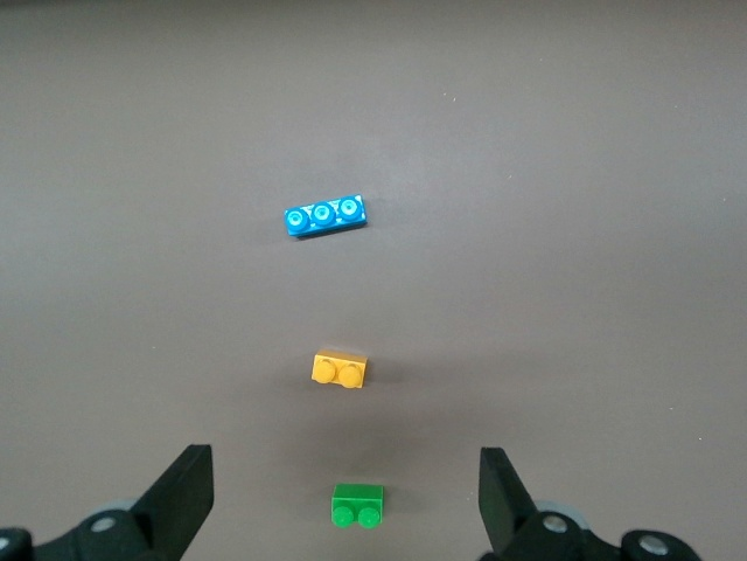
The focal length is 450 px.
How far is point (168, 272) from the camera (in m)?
0.586
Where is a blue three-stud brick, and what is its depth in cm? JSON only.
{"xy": [326, 215], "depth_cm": 53.4}
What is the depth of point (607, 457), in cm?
58.4
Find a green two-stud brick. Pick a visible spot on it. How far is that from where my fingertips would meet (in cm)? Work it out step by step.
Where the fingertips would meet: at (348, 456), depth ≈ 16.4 cm
Green two-stud brick: at (358, 507), depth ≈ 55.1 cm
Ahead = object depth - fingertip depth = 55.1 - 16.4 = 38.7 cm
Right of the fingertips ≈ -1.2 cm
Down from the fingertips ≈ 20.9 cm
Straight-line distance = √(ahead² + right² + down²) = √(38.7² + (-1.2)² + 20.9²) = 44.0 cm
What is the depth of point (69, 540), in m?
0.106
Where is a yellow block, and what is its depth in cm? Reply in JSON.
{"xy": [341, 369], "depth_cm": 54.3}
